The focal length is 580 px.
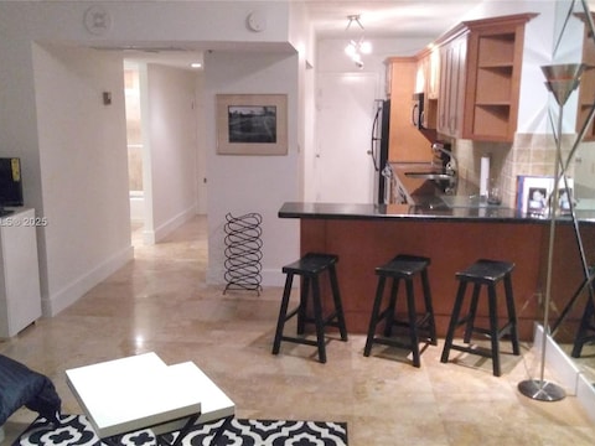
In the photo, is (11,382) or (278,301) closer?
(11,382)

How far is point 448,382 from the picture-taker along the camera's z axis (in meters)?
3.33

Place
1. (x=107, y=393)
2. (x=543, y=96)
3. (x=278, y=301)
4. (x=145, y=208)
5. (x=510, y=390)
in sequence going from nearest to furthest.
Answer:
(x=107, y=393), (x=510, y=390), (x=543, y=96), (x=278, y=301), (x=145, y=208)

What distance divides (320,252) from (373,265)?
1.22 feet

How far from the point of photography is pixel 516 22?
12.2 feet

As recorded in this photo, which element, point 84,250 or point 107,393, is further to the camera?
point 84,250

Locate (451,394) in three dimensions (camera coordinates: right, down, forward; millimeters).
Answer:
(837, 932, 3187)

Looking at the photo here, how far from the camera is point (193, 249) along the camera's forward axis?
6.45 m

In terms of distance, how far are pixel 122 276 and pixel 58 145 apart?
4.89 feet

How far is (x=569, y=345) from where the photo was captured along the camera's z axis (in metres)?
3.40

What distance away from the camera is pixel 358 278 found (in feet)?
13.1

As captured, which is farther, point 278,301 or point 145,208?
point 145,208

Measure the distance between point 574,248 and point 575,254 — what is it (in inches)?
1.4

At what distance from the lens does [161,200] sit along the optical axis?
22.8 ft

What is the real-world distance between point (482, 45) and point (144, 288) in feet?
10.9

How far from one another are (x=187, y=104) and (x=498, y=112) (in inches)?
189

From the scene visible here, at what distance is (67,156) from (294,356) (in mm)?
2401

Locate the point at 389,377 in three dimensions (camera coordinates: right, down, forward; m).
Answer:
(0.53, 0.89, 3.38)

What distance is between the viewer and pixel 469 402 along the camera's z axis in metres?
3.11

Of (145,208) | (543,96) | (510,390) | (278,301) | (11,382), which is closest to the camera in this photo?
(11,382)

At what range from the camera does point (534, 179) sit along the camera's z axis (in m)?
3.70

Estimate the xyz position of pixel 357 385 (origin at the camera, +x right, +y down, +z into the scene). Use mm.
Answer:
(336, 914, 3281)

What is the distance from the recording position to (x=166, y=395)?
1866 millimetres
